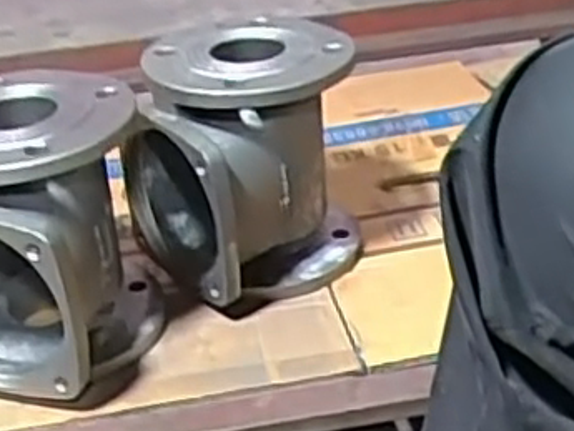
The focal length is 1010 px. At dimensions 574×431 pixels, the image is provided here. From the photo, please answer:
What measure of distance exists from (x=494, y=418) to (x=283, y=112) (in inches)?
17.60

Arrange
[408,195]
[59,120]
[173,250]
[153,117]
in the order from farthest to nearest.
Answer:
[408,195] > [173,250] > [153,117] > [59,120]

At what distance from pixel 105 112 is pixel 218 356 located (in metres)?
0.211

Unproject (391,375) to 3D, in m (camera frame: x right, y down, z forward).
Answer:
(0.081, 0.123, 0.780)

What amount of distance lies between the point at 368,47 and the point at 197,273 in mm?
693

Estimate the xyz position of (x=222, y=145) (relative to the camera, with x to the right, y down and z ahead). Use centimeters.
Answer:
(-5.1, -5.5, 79.3)

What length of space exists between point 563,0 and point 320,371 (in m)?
0.971

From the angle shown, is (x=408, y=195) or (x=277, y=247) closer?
(x=277, y=247)

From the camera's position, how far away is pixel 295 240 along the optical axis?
0.894 meters

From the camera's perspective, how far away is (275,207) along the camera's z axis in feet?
2.756

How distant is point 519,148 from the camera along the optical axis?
1.314 feet

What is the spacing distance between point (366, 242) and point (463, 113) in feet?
0.978

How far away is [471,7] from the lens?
153.2 cm

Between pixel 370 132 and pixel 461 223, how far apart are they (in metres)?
0.750

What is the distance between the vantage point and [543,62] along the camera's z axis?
0.415m

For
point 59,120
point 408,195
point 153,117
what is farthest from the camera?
point 408,195

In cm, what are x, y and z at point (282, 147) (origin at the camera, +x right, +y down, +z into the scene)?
(-0.4, -5.6, 83.5)

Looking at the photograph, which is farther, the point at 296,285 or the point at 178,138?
the point at 296,285

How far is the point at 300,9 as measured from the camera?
6.901 ft

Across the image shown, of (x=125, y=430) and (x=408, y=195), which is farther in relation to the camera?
(x=408, y=195)

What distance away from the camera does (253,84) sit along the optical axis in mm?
786

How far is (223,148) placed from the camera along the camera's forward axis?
79.4 cm

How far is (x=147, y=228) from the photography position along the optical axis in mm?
913
